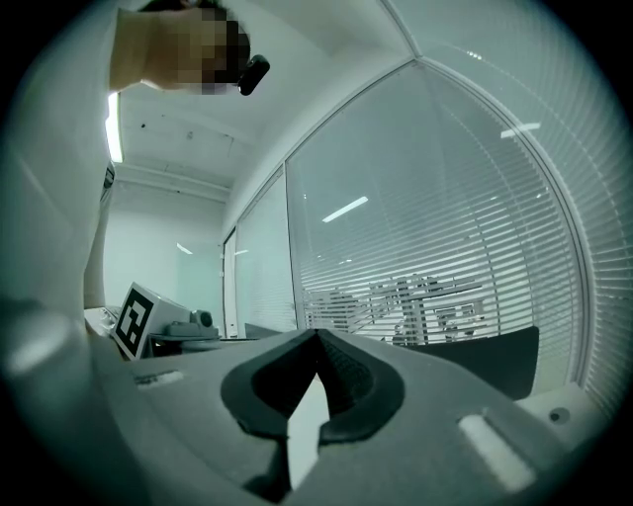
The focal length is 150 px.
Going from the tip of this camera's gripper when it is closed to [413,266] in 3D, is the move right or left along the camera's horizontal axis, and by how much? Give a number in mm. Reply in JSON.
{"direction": "right", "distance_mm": 328}

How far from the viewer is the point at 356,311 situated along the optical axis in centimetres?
57.1

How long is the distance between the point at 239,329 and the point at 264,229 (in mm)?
1087

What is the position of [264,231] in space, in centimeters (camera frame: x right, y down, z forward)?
(-43.8, -18.0, 117.9)

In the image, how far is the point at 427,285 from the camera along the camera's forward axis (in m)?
0.41

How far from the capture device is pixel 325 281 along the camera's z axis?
698mm

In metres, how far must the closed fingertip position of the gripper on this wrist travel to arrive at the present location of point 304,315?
0.72

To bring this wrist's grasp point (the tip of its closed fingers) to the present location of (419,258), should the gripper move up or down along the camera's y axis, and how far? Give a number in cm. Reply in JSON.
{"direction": "up", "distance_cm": 3.7}

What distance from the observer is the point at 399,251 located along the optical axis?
49.2cm

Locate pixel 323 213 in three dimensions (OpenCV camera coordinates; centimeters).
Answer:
(3.0, -20.4, 75.3)

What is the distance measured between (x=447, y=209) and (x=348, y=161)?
1.655 ft

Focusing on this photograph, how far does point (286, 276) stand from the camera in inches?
35.57

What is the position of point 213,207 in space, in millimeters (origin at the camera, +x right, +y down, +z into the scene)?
(-1856, -828, 2271)

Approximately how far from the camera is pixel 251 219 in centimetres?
141.9

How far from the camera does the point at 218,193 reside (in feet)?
7.42

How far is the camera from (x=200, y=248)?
2014mm

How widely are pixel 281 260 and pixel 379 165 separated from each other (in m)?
0.77

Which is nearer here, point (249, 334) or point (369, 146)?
point (369, 146)

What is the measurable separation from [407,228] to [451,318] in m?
0.33

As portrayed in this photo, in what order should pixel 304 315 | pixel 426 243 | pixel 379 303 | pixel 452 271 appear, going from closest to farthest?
pixel 452 271 → pixel 426 243 → pixel 379 303 → pixel 304 315

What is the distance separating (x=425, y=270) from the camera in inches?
16.68

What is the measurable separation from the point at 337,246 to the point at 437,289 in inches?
16.84

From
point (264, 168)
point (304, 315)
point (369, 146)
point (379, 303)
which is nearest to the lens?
point (379, 303)

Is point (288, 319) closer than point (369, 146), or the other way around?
point (369, 146)

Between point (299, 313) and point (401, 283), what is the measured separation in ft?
1.82

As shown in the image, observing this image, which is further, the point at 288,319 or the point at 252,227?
the point at 252,227

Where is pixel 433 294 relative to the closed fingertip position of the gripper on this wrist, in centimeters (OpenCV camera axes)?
(37.4, 7.5, 29.1)
